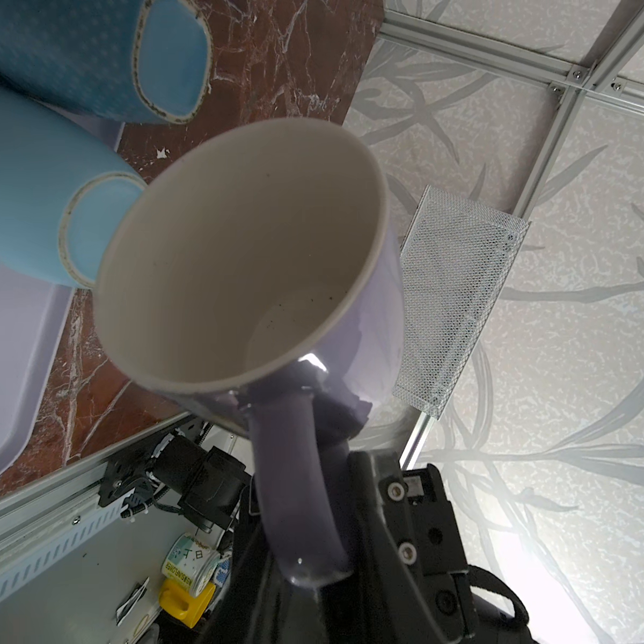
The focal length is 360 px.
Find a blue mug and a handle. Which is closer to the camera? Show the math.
Blue mug: pixel (113, 59), depth: about 15.3 cm
Handle: pixel (299, 524), depth: about 7.0 cm
Comparison: 7.0 < 15.3
Closer to the camera: handle
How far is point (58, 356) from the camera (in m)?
0.309
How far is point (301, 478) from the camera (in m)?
0.070
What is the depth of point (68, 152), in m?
0.162
